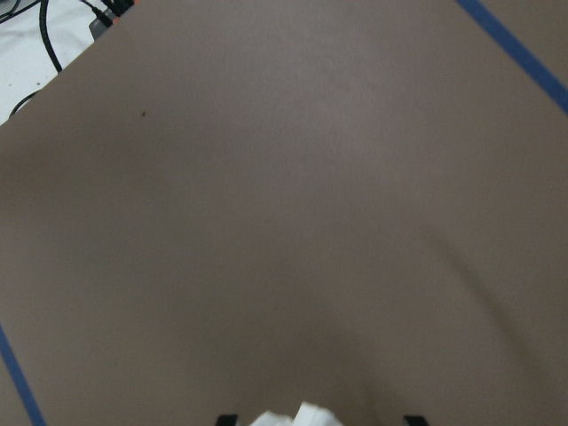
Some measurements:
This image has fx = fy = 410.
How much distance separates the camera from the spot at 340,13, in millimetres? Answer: About 280 mm.
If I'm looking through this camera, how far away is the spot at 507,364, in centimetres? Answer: It's 22.6 cm away.
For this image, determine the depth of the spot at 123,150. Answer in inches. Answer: 12.1 in from the camera.
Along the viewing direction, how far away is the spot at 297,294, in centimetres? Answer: Its depth is about 25.9 cm.
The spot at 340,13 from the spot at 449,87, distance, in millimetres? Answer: They're about 90 mm apart.
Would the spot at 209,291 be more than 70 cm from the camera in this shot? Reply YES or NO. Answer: NO
